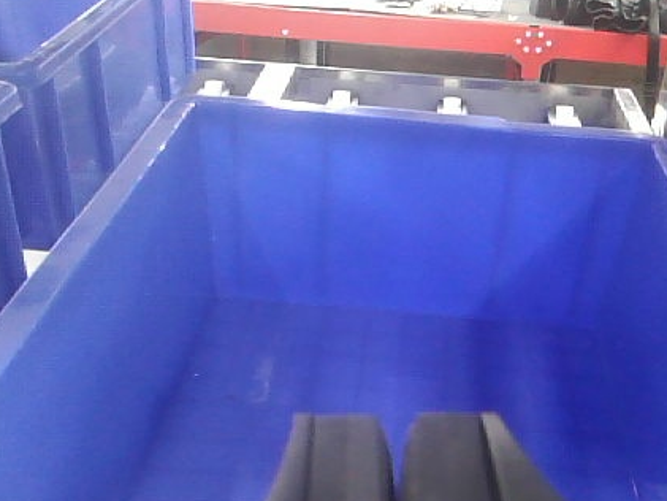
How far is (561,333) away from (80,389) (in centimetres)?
36.7

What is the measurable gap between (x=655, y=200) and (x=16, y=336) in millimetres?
390

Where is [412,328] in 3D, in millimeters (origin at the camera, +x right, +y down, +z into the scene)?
(62, 62, 615)

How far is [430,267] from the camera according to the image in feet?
1.988

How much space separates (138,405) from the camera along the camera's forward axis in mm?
486

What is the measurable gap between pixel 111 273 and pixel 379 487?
0.361 metres

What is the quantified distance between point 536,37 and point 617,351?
44.95 inches

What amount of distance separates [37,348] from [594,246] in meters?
0.391

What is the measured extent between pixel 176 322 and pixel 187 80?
0.547m

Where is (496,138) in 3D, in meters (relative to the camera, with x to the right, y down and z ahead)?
(0.115, -0.079, 0.549)

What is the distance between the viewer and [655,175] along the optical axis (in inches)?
20.40

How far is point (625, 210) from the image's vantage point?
0.557m

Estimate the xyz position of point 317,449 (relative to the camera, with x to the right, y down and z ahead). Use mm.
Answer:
(-2, 26, 104)

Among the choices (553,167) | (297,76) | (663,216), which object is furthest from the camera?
(297,76)

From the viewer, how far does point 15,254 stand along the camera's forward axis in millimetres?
604

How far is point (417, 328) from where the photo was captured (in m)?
0.615

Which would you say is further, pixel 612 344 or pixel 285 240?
pixel 285 240

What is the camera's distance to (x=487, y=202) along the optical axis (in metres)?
0.572

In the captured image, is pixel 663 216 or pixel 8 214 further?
pixel 8 214

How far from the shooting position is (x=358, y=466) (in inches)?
3.90

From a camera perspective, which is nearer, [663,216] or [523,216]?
[663,216]

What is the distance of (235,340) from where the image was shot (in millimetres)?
602

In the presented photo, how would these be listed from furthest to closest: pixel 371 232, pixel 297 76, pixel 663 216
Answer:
1. pixel 297 76
2. pixel 371 232
3. pixel 663 216
